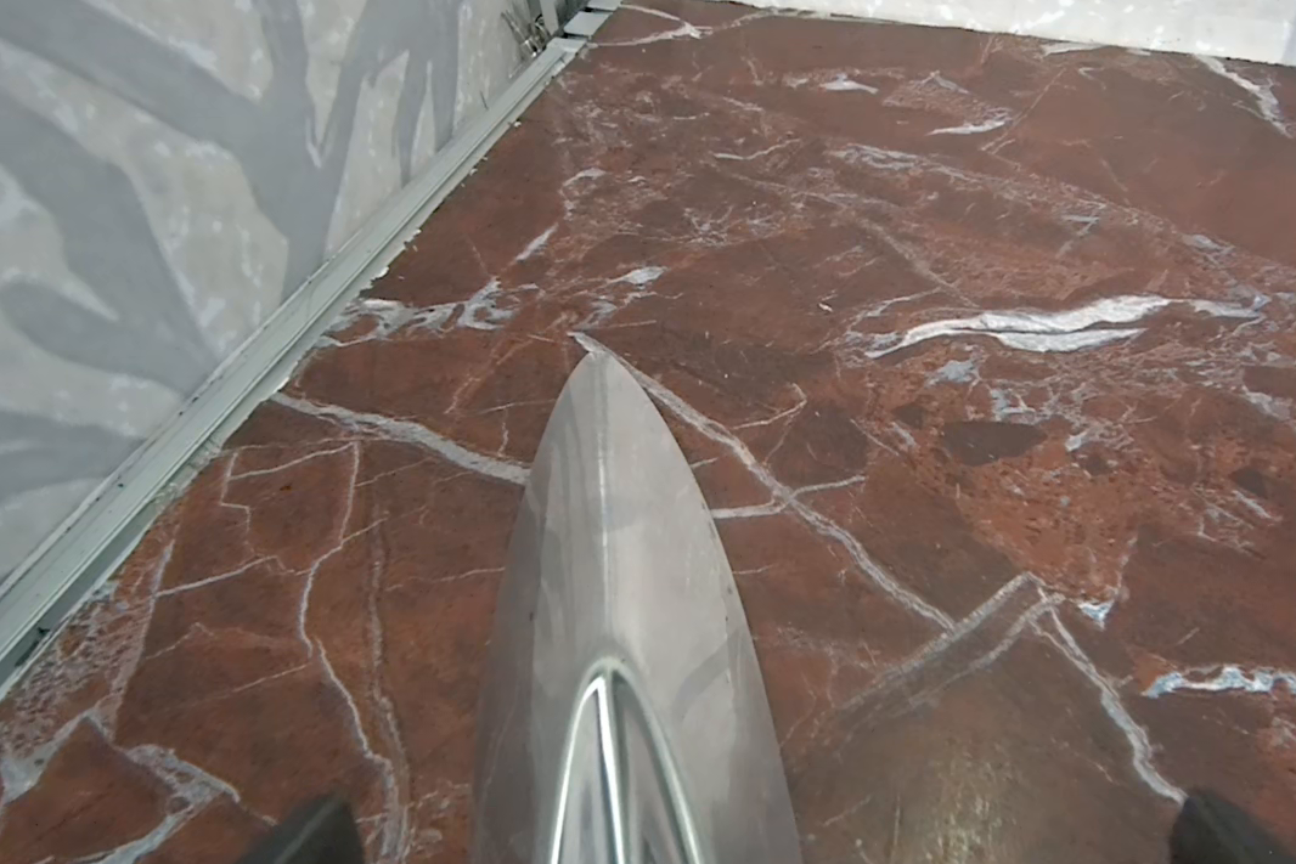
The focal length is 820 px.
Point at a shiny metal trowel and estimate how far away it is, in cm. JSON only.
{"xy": [635, 852], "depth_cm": 13.9}
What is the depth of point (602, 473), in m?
0.212
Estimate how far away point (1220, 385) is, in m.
0.238
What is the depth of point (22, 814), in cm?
16.9
